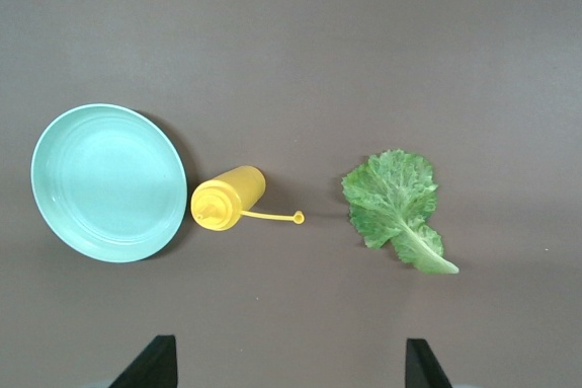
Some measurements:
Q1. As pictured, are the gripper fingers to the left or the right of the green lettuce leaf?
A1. left

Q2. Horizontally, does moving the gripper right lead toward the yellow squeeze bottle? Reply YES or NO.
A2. NO

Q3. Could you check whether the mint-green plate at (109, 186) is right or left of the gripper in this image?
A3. left

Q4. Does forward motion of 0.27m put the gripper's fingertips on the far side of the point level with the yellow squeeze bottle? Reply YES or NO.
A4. YES

